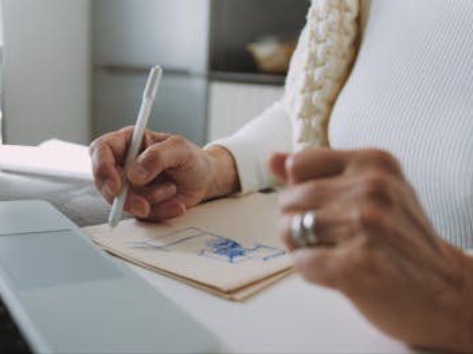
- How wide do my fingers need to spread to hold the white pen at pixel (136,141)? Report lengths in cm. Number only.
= 0.7
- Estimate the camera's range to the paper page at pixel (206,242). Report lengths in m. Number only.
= 0.748
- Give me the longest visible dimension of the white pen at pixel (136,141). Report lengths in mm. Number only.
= 146
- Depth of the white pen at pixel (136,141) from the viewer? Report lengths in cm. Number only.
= 80.3
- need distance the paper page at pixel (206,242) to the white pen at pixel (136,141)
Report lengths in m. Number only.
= 0.118
